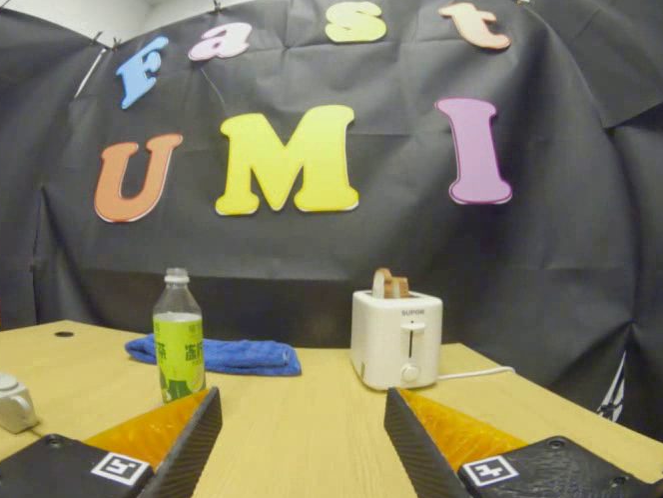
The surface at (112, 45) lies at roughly 42.5 inches from the camera.
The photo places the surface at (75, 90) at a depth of 39.2 inches.
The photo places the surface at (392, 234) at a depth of 27.5 inches.
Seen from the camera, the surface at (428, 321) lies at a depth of 17.9 inches.
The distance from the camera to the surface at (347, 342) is 29.0 inches.
